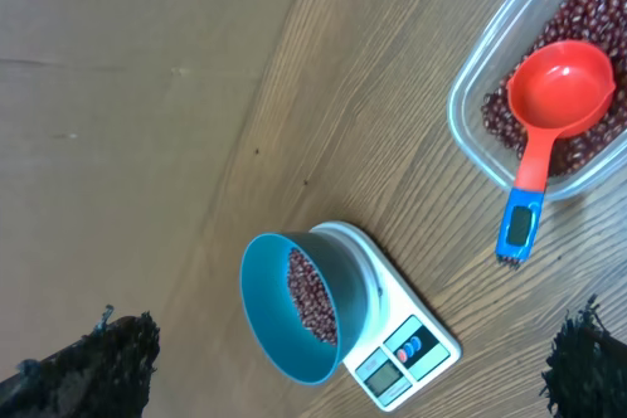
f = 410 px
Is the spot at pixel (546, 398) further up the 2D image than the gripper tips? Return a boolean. false
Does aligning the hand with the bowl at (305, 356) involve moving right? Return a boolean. false
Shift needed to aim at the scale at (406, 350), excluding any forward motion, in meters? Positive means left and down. (-0.049, 0.274)
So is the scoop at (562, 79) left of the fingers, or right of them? right
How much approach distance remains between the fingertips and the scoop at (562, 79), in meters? 0.223
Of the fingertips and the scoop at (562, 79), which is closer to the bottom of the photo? the fingertips
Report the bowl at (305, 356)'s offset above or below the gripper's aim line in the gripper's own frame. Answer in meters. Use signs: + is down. 0.305
